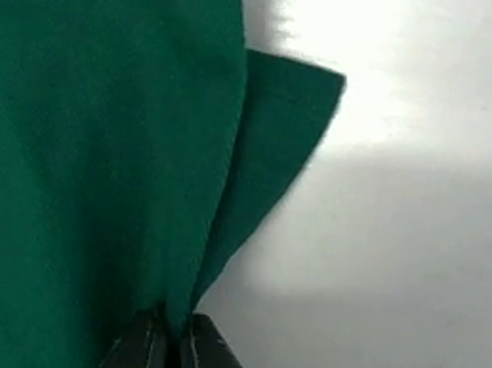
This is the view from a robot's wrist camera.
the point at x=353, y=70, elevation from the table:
0 mm.
